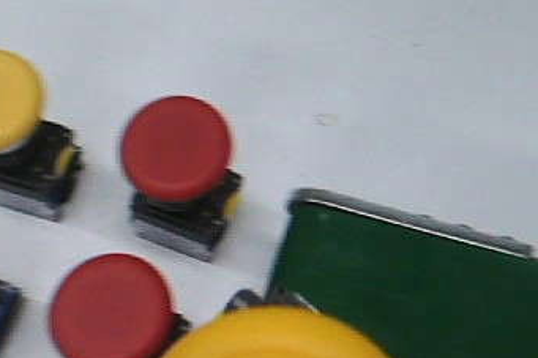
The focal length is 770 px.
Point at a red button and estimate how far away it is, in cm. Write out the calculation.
Pixel: (175, 142)
Opposite edges: (122, 149), (231, 149)
Size in pixels = 231 - 122 = 109 px
Physical size ≈ 3.6 cm
Distance from the camera = focal length · physical size / size in pixels = 770 · 3.6 / 109 = 25.4 cm
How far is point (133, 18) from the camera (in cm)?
35.8
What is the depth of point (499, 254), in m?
0.25
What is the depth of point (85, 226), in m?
0.32
